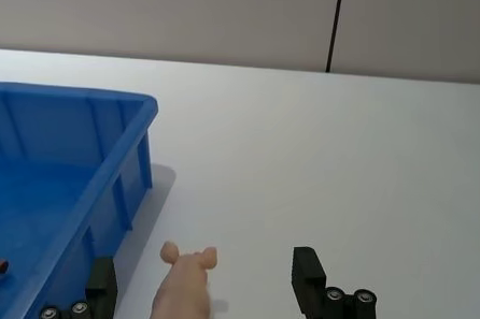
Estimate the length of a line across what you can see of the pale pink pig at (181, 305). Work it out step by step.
True size ≈ 2.8 cm
Edges: (153, 301), (210, 311)
Size in pixels = √((210 - 153)² + (311 - 301)²) = 58 px
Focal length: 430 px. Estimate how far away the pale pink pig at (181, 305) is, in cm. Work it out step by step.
Depth = focal length × true size / size in pixels = 430 × 2.8 / 58 = 20.8 cm
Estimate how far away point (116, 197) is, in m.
0.272
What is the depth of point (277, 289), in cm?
26.4
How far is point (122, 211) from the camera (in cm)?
28.5
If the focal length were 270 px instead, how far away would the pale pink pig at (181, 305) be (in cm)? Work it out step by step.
Depth = focal length × true size / size in pixels = 270 × 2.8 / 58 = 13.0 cm
